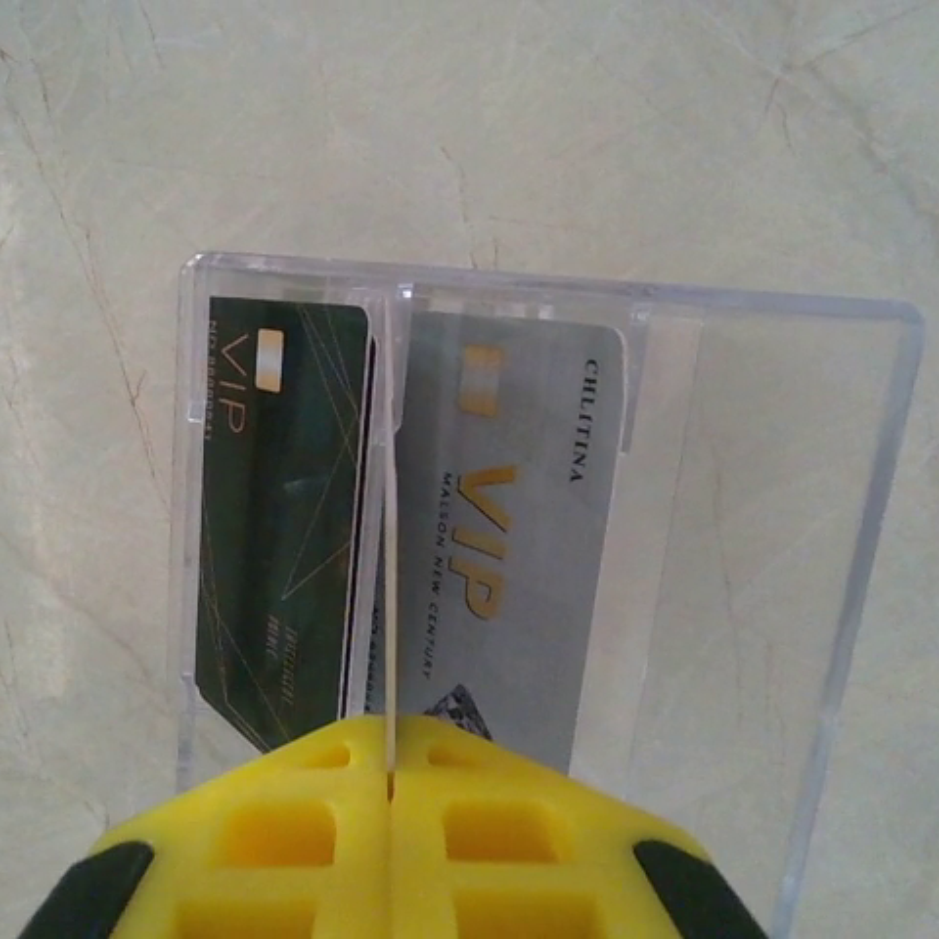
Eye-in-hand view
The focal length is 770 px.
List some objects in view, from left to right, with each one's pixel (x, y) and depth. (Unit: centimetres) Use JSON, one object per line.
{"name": "dark green VIP card", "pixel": [288, 384], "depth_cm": 13.4}
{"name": "silver VIP card", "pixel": [509, 439], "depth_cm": 11.1}
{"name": "clear plastic case", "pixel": [760, 433], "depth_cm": 16.1}

